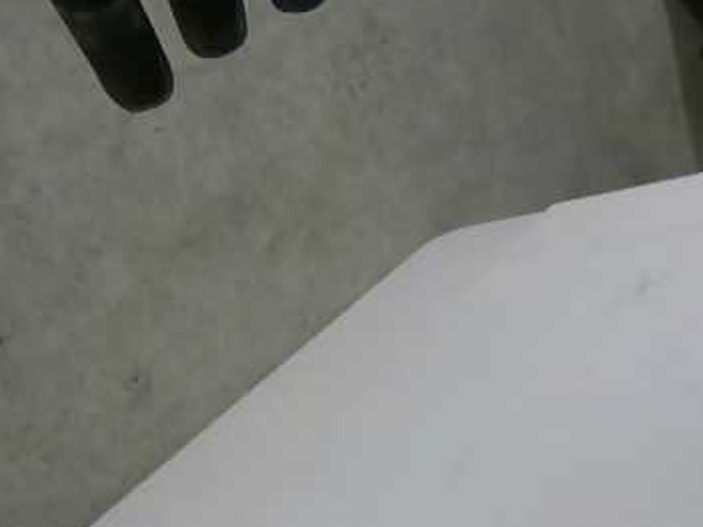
camera range to point (125, 217) (centimeters)	74
3D distance between point (437, 277) and point (125, 217) (centimeters)	32
point (437, 277) depth value (centimeters)	84
depth at point (279, 239) (centimeters)	85
point (691, 471) camera depth (centimeters)	37
sensor-to-point (691, 353) distance (centimeters)	46
depth reading for point (627, 159) (centimeters)	141
